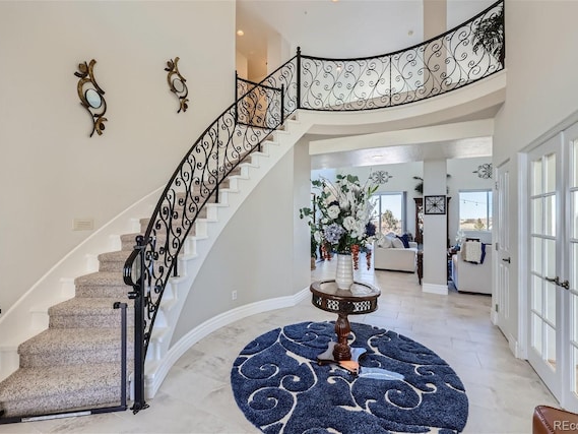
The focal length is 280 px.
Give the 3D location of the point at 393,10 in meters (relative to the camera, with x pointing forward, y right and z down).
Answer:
(5.64, 2.11, -4.15)

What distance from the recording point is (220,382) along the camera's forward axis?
2535 millimetres

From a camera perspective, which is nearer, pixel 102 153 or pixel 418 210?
pixel 102 153

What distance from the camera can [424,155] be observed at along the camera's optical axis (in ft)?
17.4

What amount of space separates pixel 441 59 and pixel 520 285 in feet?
12.8

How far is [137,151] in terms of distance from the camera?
384 centimetres

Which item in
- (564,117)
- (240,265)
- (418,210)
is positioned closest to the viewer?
(564,117)

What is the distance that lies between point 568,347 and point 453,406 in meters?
0.96

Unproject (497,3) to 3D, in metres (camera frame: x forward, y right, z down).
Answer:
(3.49, 2.61, -2.67)

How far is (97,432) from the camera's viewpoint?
1960 millimetres

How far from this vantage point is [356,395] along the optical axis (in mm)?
2303

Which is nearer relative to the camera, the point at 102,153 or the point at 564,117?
the point at 564,117

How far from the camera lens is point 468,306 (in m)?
4.68

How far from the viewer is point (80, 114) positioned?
320 cm

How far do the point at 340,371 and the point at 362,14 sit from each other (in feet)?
21.4

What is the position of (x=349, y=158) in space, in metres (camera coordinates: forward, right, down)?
(5.83, 1.27, -1.22)

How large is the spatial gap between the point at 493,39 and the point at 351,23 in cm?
331

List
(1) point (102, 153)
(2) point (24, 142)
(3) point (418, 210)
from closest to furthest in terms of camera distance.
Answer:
(2) point (24, 142) → (1) point (102, 153) → (3) point (418, 210)

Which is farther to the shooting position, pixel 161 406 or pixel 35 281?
pixel 35 281

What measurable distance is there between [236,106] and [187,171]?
52.9 inches

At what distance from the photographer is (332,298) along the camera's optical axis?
257 cm

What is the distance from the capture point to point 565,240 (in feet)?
6.88

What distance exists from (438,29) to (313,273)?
19.4 ft
